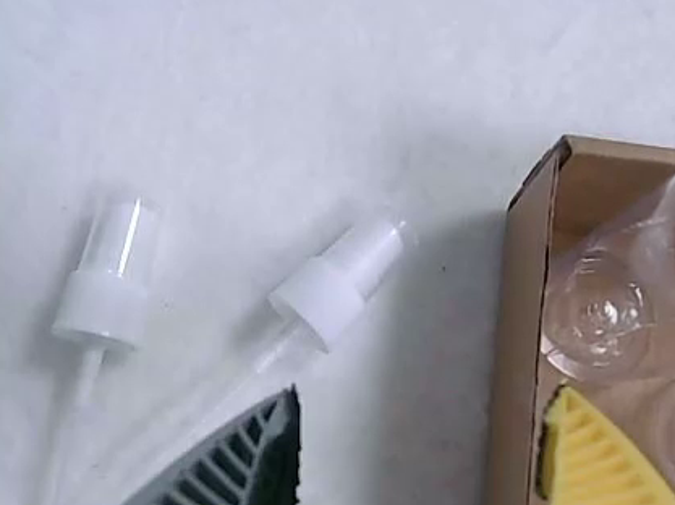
How far back from pixel (313,355) is pixel (235,13) along the optical axis? Tell me briefly. Answer: The difference in camera distance, pixel (235,13) minus pixel (313,355), is 3.6 centimeters.
Camera-to-pixel (339,275) range? Tell me briefly. Answer: Pixel (339,275) has a depth from the camera of 20.6 centimeters.
At what distance from the camera does pixel (606,211) appear? Tell me briefly. Answer: The z-distance from the camera to pixel (606,211) is 21.5 centimeters.
At what distance from the camera does pixel (275,224) appear? Tell me briefly. Answer: The depth of pixel (275,224) is 23.0 centimeters.
I want to know how far pixel (591,355) is from the camera. Tell me briefly. Answer: The camera is separated from pixel (591,355) by 22.1 centimeters.
